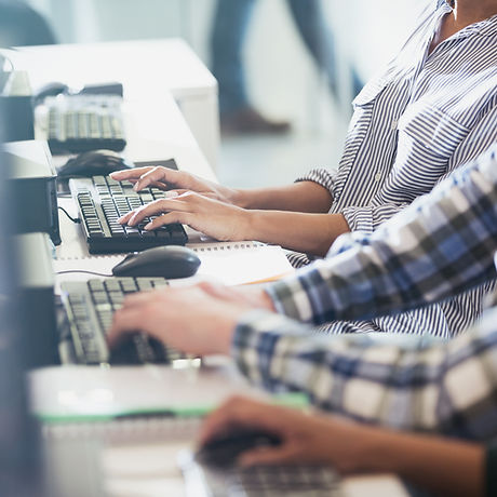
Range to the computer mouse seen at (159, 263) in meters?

about 1.65 m

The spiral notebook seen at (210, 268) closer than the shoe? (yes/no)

yes

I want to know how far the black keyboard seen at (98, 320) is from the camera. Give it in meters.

about 1.49 m

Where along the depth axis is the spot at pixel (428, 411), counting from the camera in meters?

about 1.26 m

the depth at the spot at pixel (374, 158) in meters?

about 2.11 m

